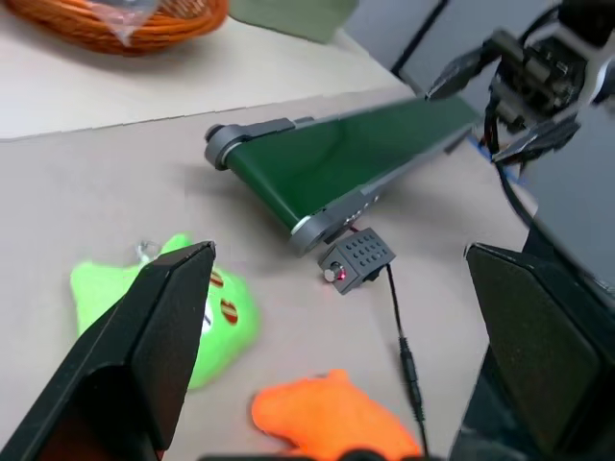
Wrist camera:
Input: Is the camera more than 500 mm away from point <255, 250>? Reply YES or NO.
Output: NO
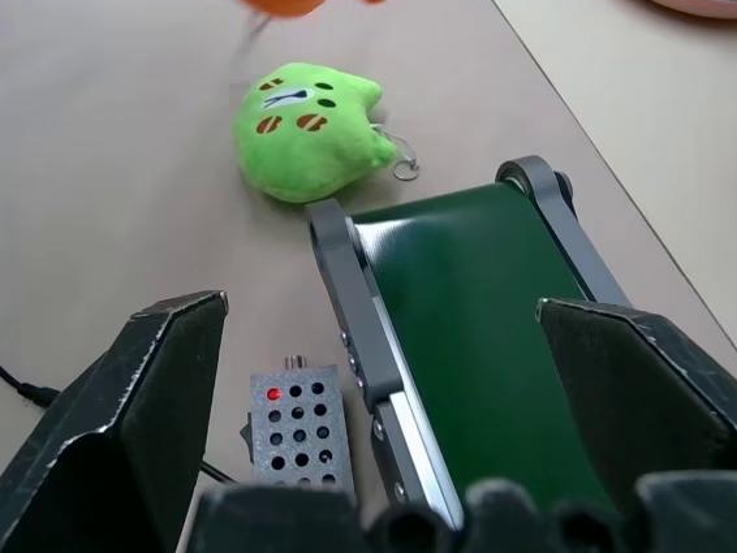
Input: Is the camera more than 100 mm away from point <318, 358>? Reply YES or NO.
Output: YES
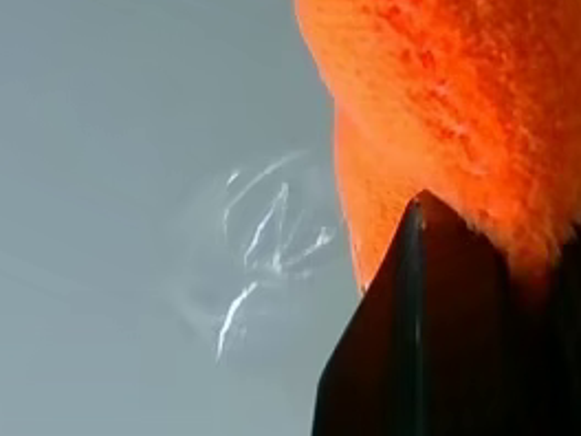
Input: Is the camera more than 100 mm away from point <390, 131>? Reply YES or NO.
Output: NO
